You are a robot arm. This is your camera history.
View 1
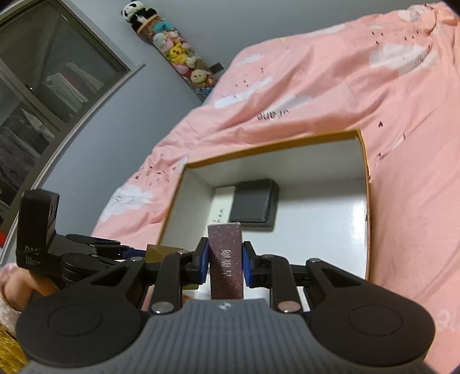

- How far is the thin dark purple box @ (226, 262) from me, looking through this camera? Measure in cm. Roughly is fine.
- 12 centimetres
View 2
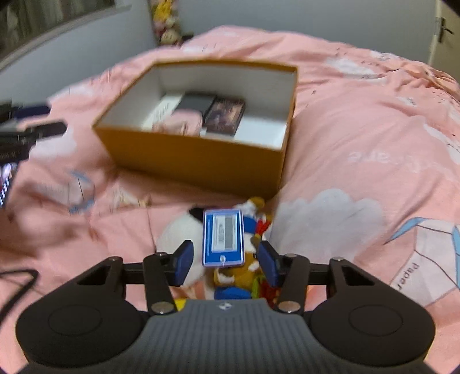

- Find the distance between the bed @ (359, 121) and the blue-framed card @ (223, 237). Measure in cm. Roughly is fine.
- 23 centimetres
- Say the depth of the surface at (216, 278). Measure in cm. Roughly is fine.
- 19 centimetres
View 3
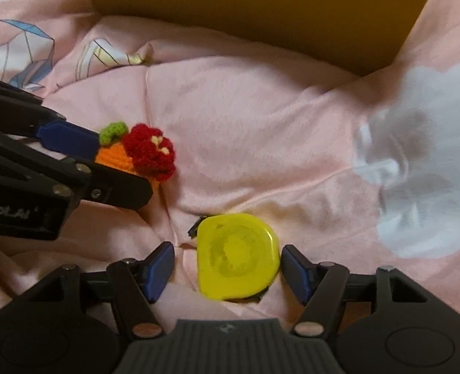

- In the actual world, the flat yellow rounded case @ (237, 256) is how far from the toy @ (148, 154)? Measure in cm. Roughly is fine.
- 7 centimetres
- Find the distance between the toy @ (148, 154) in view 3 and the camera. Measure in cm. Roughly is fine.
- 15 centimetres
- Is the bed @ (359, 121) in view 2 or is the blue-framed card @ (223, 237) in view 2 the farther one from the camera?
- The bed
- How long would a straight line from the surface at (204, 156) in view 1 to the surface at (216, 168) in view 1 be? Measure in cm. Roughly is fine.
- 15 centimetres
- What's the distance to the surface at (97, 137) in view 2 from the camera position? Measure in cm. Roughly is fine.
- 32 centimetres
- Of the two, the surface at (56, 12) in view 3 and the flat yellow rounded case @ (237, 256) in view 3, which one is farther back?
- The surface at (56, 12) in view 3
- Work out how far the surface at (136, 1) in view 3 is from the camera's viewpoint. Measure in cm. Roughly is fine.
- 20 centimetres
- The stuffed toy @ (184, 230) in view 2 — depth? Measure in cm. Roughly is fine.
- 23 centimetres
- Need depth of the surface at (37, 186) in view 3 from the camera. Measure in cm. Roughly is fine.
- 8 centimetres
